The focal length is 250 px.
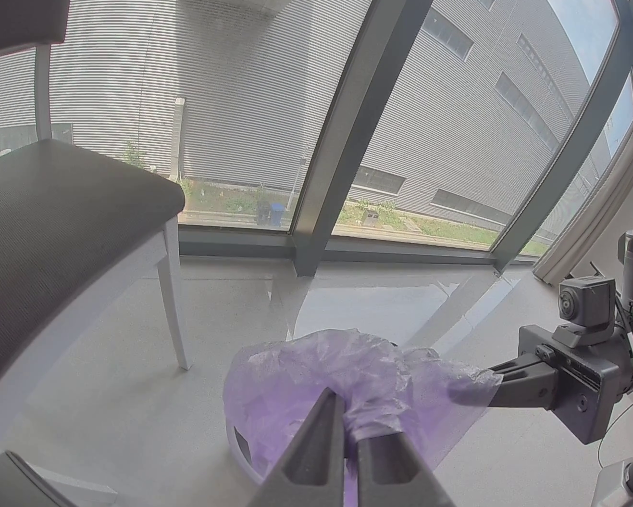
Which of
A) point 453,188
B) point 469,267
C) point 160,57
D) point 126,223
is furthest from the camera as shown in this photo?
point 469,267

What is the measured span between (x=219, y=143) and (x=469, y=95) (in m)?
0.864

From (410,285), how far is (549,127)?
1.143 meters

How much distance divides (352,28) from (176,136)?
0.546 m

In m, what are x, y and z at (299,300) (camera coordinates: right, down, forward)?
(-0.055, 0.149, 0.787)

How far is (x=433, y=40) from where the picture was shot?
22.03 inches

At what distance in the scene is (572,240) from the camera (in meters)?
1.380

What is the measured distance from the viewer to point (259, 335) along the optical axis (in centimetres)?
64.8

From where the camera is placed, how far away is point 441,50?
0.585 m

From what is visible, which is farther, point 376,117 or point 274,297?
point 274,297

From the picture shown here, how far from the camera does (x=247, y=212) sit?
81.3cm

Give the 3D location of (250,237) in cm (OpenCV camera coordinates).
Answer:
(-22.9, -5.4, 85.1)

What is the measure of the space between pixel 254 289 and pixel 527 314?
1531 mm

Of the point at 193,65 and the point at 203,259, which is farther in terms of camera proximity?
the point at 203,259

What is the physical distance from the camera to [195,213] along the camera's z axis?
758mm

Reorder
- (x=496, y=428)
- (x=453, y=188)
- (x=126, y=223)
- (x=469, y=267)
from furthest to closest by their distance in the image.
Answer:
(x=469, y=267) > (x=453, y=188) > (x=496, y=428) > (x=126, y=223)

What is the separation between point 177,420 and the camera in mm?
421

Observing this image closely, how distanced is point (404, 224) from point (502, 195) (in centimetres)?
65.6

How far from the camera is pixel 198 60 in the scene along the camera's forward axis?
1.598 feet

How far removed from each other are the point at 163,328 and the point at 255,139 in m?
0.560

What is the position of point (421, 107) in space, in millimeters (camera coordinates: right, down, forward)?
(340, -493, 715)

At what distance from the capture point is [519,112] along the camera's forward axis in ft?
2.582

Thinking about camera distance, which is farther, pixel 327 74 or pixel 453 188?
pixel 453 188
